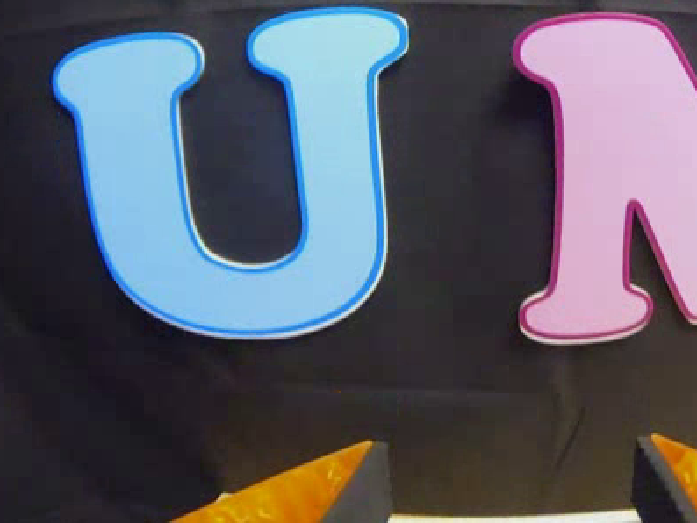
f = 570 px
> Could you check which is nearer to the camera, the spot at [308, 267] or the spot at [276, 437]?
spot at [308, 267]
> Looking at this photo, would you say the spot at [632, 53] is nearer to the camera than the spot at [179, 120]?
Yep
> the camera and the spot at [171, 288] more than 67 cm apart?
Nope
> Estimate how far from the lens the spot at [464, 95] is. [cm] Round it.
42
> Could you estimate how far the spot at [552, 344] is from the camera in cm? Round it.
48
